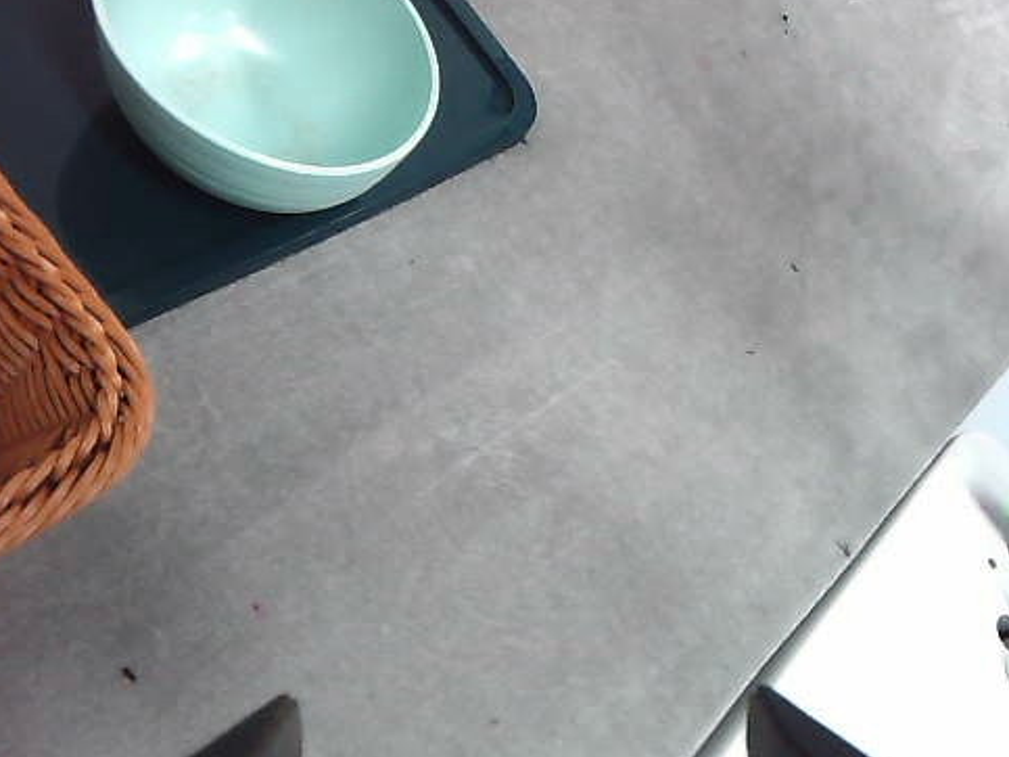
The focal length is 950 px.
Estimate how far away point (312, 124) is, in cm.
38.8
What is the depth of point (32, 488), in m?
0.236
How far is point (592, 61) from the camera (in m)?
0.500
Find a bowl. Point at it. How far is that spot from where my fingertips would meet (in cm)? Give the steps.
Where the fingertips would meet: pixel (535, 718), depth: about 12.3 cm
Bowl: pixel (283, 97), depth: about 39.1 cm
Ahead = object depth - fingertip depth = 39.1 - 12.3 = 26.8 cm
Right of the fingertips: about -10.1 cm
Down from the fingertips: about -19.1 cm
Distance = sqrt(ahead^2 + right^2 + down^2) = sqrt(26.8^2 + (-10.1)^2 + (-19.1)^2) = 34.4 cm
